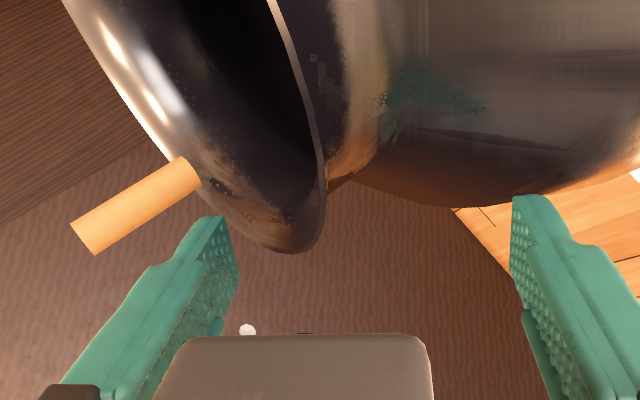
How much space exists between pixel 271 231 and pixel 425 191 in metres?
0.064

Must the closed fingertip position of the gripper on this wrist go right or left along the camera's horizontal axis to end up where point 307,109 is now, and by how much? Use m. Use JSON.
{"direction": "left", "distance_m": 0.018}

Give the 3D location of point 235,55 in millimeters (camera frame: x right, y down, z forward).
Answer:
(-49, -84, 265)

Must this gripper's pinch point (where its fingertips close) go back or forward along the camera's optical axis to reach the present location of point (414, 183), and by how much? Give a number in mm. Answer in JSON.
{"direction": "forward", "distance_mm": 19}

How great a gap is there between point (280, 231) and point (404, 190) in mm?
58

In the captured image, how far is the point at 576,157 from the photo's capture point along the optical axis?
14.2 centimetres

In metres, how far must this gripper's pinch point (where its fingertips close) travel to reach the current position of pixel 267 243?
0.039

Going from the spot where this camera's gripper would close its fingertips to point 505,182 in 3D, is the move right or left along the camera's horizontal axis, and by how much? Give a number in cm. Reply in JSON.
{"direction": "right", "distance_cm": 5.1}

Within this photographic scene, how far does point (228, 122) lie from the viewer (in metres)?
0.220

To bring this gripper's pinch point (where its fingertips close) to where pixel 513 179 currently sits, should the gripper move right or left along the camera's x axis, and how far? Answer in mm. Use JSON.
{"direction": "right", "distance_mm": 52}

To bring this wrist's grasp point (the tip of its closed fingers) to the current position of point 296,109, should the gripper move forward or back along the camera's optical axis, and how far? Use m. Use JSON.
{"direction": "forward", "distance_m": 0.133}

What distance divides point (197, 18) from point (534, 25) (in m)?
0.180

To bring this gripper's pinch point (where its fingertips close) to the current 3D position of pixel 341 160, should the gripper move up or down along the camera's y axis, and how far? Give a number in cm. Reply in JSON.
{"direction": "up", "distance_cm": 2.5}

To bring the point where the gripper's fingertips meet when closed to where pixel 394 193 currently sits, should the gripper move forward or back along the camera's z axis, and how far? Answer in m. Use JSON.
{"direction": "forward", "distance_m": 0.052}

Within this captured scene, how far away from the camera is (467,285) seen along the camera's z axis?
176.1cm

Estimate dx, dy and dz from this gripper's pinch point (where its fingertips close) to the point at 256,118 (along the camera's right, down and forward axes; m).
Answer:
(-0.047, -0.055, 0.070)

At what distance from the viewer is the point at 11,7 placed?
220.3 centimetres

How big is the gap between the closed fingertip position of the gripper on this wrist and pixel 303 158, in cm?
6.0

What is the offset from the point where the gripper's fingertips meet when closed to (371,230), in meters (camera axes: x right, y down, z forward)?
(0.182, 0.103, 1.592)

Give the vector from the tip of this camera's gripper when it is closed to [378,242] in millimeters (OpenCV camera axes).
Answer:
(208, 148, 1582)
